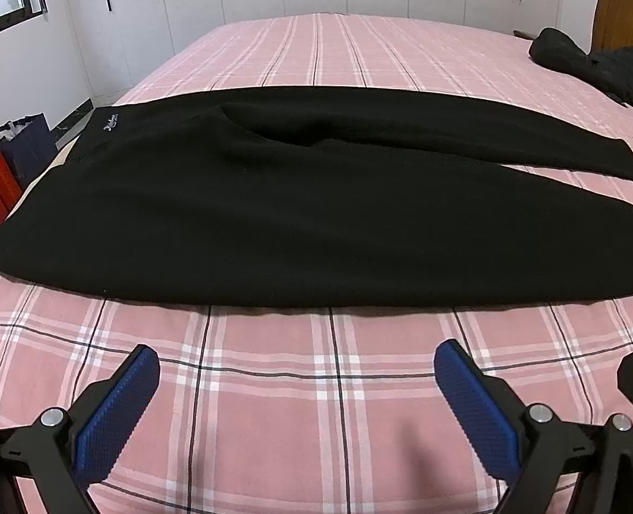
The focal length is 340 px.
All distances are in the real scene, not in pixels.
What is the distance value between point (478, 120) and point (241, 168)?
28.9cm

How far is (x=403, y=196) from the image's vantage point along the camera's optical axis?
0.860 ft

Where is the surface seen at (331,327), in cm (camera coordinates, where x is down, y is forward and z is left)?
(4.1, 19.6, -0.9)

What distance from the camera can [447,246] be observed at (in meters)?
0.230

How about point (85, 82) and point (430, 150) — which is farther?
point (85, 82)

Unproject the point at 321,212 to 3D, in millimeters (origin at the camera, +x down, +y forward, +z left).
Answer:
(-33, 248, -4)

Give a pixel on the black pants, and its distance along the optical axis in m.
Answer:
(275,212), 0.245 m

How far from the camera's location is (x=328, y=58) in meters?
0.551

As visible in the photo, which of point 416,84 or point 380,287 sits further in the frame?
point 416,84

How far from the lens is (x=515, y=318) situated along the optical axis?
0.197 metres

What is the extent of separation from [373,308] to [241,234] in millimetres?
101

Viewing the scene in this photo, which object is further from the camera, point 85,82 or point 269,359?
point 85,82

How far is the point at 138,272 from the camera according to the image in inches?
8.14

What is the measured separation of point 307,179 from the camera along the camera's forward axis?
0.895 feet

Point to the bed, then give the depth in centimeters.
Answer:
(330, 415), 16.0 centimeters

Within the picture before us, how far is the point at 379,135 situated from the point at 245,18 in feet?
5.750

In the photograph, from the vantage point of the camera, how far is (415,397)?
166 millimetres

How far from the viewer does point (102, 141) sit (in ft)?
1.042

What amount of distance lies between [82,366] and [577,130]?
0.644 meters
